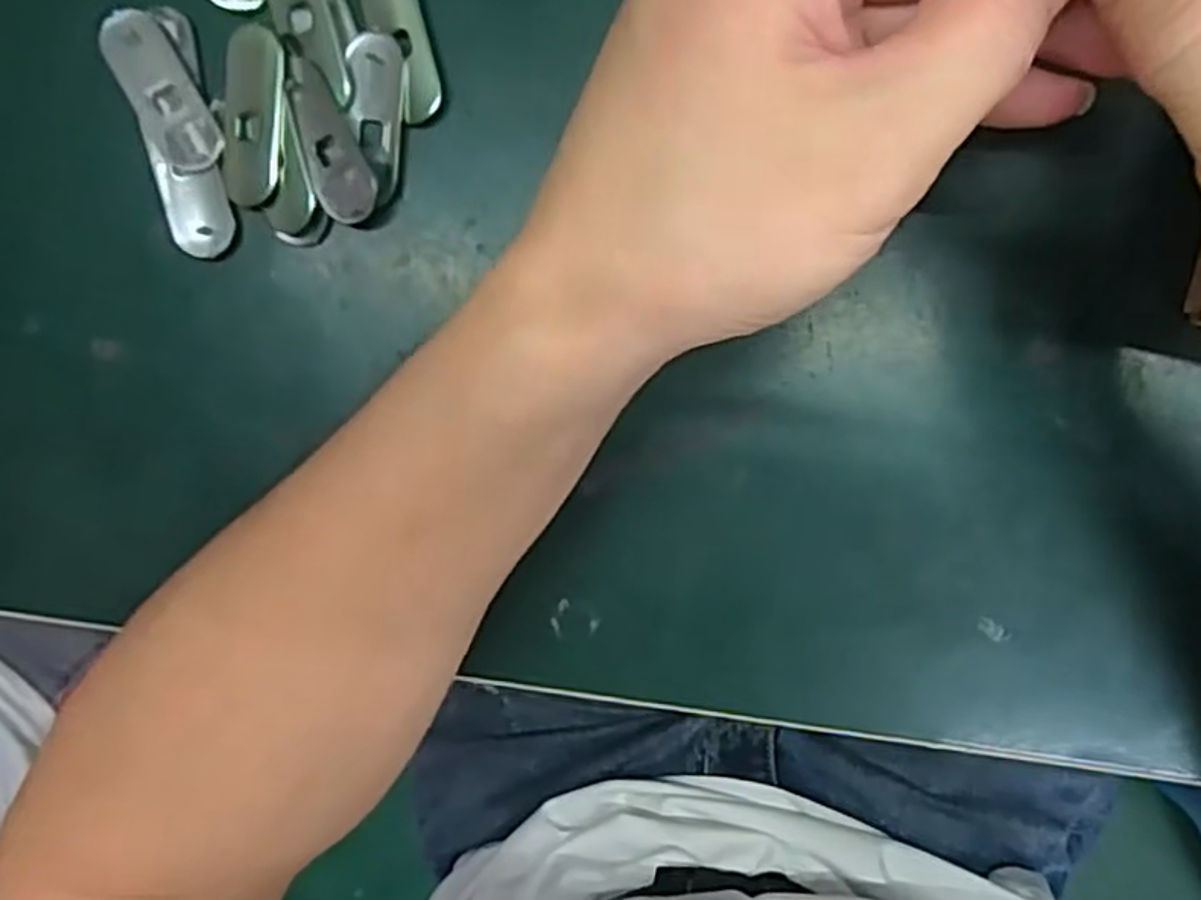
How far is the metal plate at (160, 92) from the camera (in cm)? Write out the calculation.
Edge pixels: (134, 9), (187, 176)
Actual size ≈ 5.2 cm
Apparent size = √((187 − 134)² + (176 − 9)²) = 175 px
Focal length ≈ 900 px
Distance = focal length × actual size / apparent size = 900 × 5.2 / 175 = 26.7 cm
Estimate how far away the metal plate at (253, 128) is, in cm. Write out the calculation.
Edge pixels: (260, 23), (247, 210)
Actual size ≈ 5.5 cm
Apparent size = √((260 − 247)² + (210 − 23)²) = 187 px
Distance = focal length × actual size / apparent size = 900 × 5.5 / 187 = 26.5 cm
